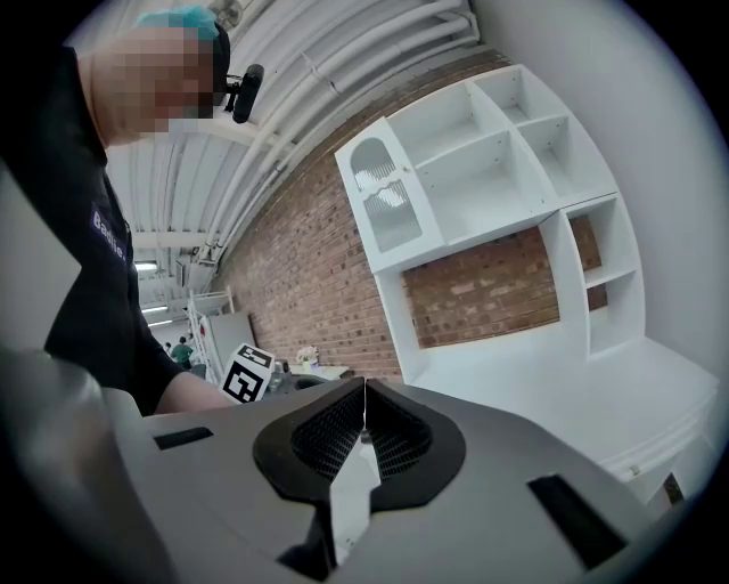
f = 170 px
[request] What's the depth of the brick wall seen at [297, 286] in this frame in inches? Use a full sentence.
[reply] Seen from the camera, the brick wall seen at [297, 286] lies at a depth of 57.7 inches.
[request] What distance is there between point [404, 403] and the brick wall seen at [297, 286] in inches? Use a full sentence.
[reply] The actual distance between point [404, 403] and the brick wall seen at [297, 286] is close to 60.3 inches.
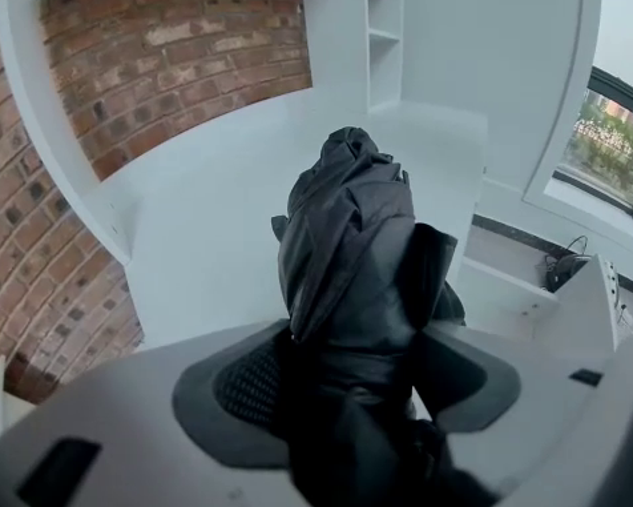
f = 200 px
[request] What's the depth of the folded black umbrella seen at [346, 236] in this frame in inches? Use a full sentence.
[reply] Seen from the camera, the folded black umbrella seen at [346, 236] lies at a depth of 3.4 inches.
[request] What distance is there between the folded black umbrella seen at [346, 236] and point [174, 178] in inches? Use a full sentence.
[reply] The actual distance between the folded black umbrella seen at [346, 236] and point [174, 178] is close to 19.4 inches.
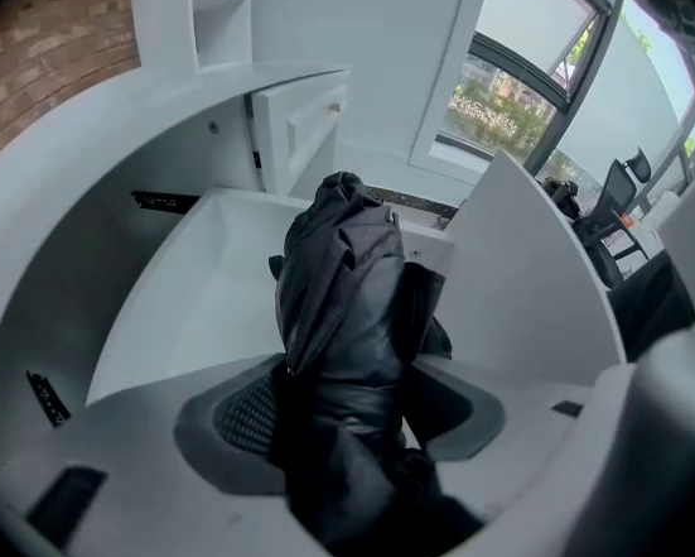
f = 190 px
[request] What's the depth of the umbrella seen at [343, 288] in this frame in inches? Use a full sentence.
[reply] Seen from the camera, the umbrella seen at [343, 288] lies at a depth of 3.4 inches.
[request] What distance is there between the umbrella seen at [343, 288] and point [384, 344] in inches? Use a full sentence.
[reply] The actual distance between the umbrella seen at [343, 288] and point [384, 344] is close to 1.3 inches.
